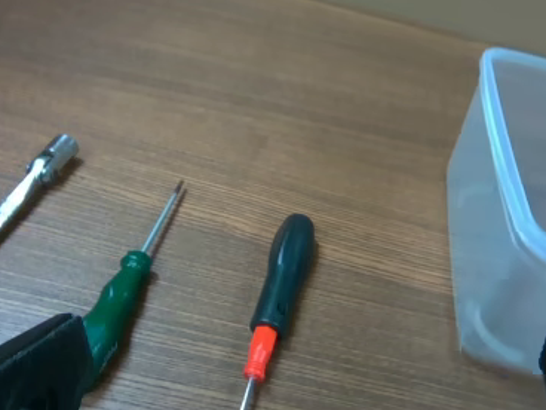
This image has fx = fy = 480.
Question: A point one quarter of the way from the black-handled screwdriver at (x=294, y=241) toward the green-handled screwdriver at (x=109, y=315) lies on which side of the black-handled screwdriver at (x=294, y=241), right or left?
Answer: Left

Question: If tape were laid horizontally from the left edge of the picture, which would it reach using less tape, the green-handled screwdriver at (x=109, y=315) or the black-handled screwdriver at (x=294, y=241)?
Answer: The green-handled screwdriver

